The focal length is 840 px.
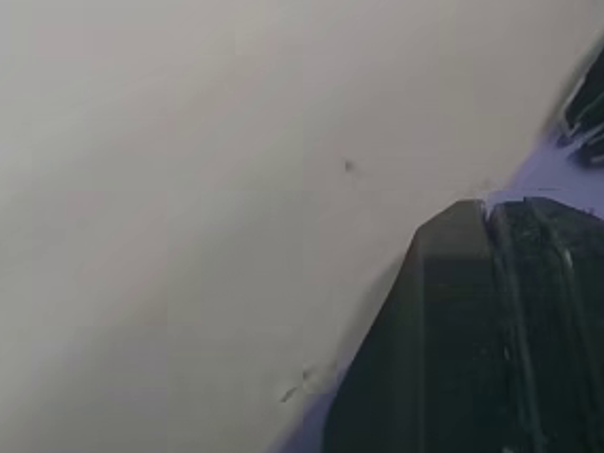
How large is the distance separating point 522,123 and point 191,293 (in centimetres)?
4.6

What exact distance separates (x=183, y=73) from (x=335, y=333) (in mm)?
38

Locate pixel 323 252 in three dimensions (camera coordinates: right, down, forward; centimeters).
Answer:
(0.3, 0.3, 9.8)

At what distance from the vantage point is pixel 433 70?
10.8 cm

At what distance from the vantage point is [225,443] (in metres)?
0.089

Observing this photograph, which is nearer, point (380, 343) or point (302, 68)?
point (380, 343)

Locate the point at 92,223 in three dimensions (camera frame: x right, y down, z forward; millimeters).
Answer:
(-23, -1, 99)

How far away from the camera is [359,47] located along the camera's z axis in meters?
0.109

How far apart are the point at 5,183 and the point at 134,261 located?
0.70 inches

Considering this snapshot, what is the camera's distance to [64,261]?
3.82 inches

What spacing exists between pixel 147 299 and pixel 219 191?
15 mm

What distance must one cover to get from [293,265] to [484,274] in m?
0.031

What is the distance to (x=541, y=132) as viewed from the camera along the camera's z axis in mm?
104

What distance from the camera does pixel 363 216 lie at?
0.100m

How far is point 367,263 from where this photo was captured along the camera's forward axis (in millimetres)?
97

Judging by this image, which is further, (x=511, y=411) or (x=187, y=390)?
(x=187, y=390)

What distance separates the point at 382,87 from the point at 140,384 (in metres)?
0.046

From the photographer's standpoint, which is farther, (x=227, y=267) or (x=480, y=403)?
(x=227, y=267)

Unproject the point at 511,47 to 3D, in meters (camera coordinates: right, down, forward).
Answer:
(0.028, -0.024, 0.108)

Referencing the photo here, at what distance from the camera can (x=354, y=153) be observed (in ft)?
0.337

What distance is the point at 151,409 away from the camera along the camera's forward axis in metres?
0.090
